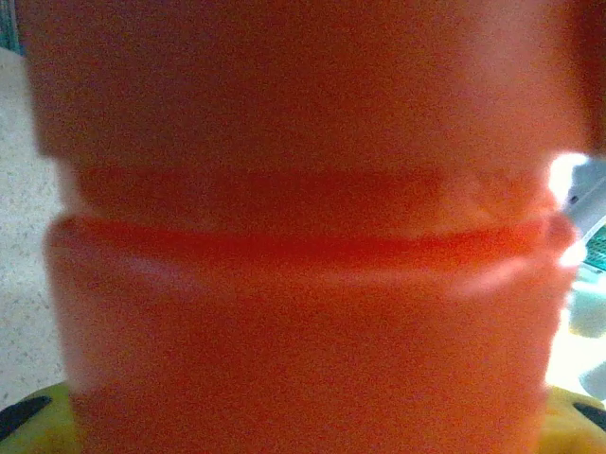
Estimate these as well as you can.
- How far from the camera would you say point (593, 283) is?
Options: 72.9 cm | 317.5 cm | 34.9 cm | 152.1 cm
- 72.9 cm
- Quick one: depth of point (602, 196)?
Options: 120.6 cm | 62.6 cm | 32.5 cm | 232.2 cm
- 32.5 cm
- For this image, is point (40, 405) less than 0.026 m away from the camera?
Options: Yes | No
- No
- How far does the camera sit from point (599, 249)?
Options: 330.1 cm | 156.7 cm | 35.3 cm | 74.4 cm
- 74.4 cm
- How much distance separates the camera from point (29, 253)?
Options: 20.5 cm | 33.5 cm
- 33.5 cm
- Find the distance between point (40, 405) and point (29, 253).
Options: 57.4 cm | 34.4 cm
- 34.4 cm
